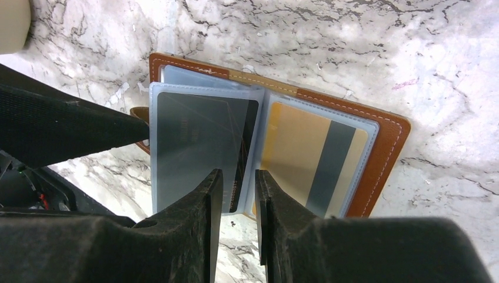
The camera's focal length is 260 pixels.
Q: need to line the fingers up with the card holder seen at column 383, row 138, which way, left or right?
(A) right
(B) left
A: A
